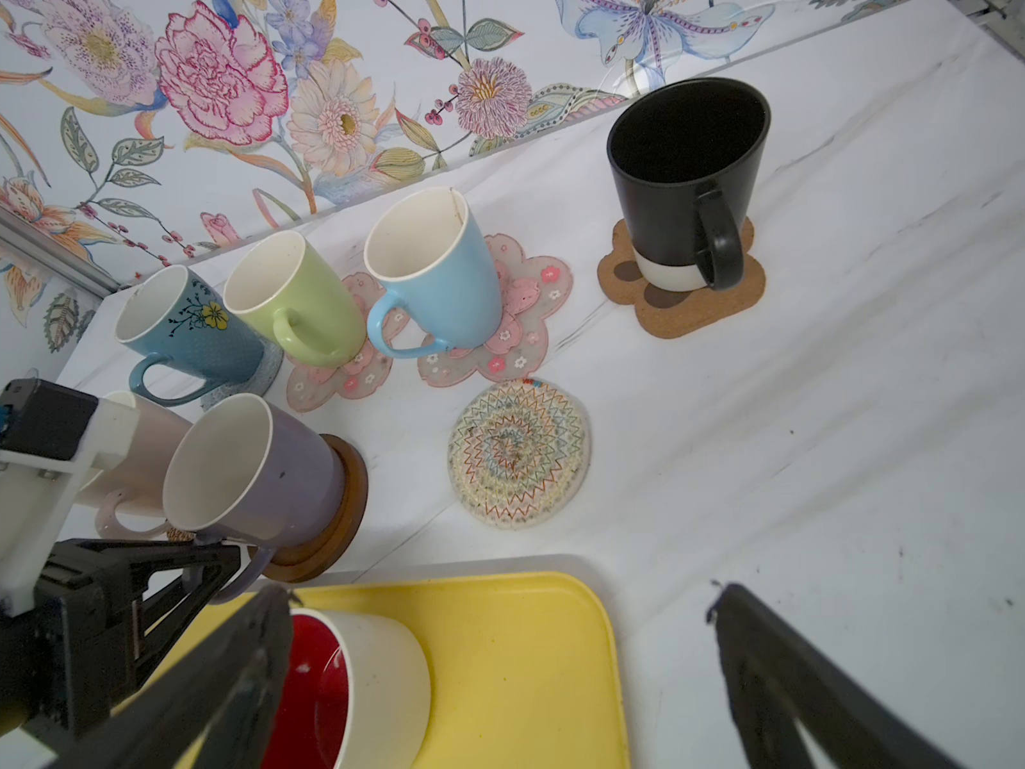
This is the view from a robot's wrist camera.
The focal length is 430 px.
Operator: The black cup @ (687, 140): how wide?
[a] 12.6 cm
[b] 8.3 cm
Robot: [b] 8.3 cm
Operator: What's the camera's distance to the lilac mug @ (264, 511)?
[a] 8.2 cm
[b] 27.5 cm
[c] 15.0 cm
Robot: [b] 27.5 cm
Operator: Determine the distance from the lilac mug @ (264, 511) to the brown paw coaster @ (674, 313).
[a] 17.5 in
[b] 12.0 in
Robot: [b] 12.0 in
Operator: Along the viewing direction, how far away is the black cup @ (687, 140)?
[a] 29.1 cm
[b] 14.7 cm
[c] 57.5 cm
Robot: [a] 29.1 cm
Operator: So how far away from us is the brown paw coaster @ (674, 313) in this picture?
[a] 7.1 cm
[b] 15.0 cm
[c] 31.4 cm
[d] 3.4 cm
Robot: [c] 31.4 cm
